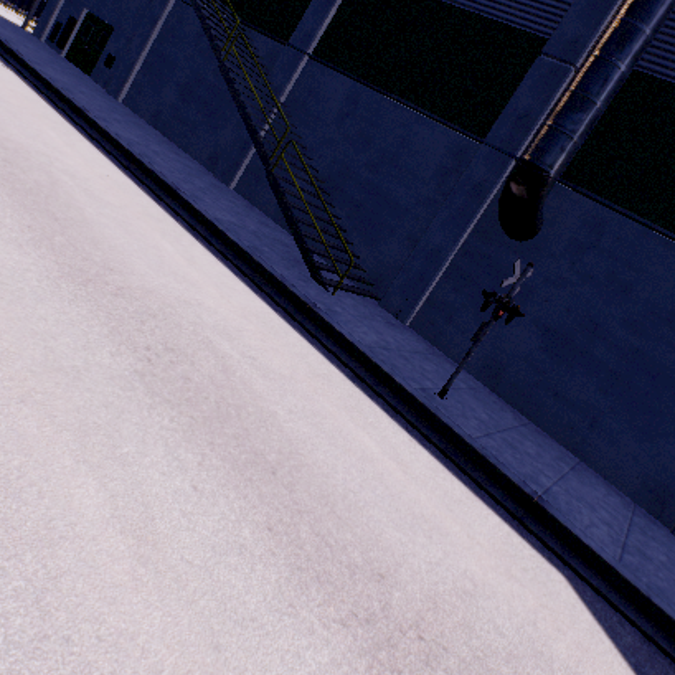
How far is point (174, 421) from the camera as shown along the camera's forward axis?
4.94 m

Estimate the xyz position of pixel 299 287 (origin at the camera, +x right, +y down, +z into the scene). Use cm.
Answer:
(-73, -104, 1070)

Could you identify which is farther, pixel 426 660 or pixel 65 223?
pixel 65 223

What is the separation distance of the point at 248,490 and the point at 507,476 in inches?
177

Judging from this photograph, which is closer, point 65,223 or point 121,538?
point 121,538

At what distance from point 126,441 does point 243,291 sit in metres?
5.28

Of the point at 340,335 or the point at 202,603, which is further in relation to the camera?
the point at 340,335

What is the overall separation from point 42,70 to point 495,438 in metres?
17.9

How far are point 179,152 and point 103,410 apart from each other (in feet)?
51.1

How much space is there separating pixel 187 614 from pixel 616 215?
37.1 ft

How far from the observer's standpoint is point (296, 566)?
420 cm

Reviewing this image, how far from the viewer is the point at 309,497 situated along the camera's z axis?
16.7 feet

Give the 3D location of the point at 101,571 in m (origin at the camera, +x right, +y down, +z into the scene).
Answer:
(-1.34, 1.32, 3.30)

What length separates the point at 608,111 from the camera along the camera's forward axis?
36.9ft

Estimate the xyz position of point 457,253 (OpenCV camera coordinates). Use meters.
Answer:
(3.08, -2.16, 13.02)

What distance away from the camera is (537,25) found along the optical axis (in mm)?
12239

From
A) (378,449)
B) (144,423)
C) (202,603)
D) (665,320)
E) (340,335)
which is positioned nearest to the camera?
(202,603)

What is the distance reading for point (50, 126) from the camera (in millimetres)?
12103

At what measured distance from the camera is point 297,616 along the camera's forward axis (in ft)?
12.5

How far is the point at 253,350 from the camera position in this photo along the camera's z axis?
289 inches

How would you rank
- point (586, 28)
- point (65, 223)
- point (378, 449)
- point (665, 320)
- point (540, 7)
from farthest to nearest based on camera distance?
point (540, 7), point (586, 28), point (665, 320), point (65, 223), point (378, 449)

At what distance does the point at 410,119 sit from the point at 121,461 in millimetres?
12612

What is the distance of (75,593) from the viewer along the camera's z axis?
3106 mm
